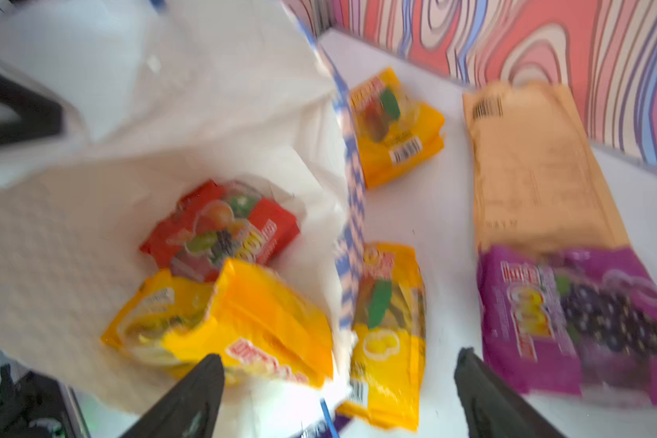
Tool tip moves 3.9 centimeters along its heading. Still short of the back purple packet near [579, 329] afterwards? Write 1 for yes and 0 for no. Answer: 1
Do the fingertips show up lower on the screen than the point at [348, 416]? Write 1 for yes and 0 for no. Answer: 0
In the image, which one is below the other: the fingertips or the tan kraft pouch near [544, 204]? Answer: the fingertips
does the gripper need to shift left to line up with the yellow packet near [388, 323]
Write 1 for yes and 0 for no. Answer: 0
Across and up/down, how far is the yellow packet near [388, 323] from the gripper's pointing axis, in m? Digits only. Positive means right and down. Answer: +0.055, +0.120
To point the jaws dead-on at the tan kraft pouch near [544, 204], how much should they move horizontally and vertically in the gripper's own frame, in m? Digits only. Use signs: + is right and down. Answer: +0.275, +0.055
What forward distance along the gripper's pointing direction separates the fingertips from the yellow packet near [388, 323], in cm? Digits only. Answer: 12.8
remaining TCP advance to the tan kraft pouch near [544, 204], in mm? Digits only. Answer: 249
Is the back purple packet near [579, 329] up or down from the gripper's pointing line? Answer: down
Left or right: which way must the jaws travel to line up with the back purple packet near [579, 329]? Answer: right
